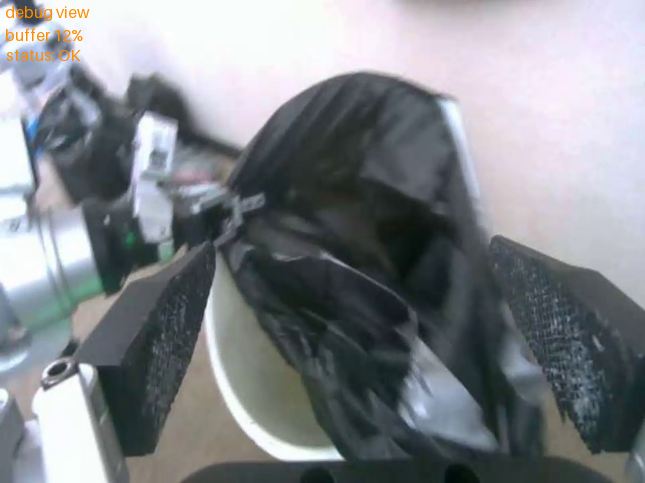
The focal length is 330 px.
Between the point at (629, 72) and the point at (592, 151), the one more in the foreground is the point at (629, 72).
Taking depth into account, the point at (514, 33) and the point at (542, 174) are 171 millimeters apart.
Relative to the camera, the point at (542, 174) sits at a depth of 485 millimeters.
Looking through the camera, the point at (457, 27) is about 440 millimeters away.
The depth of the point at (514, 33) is 404 millimeters.
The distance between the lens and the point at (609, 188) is 437 millimeters.
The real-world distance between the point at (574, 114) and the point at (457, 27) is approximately 171 millimeters.
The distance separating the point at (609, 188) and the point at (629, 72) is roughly 128 millimeters.
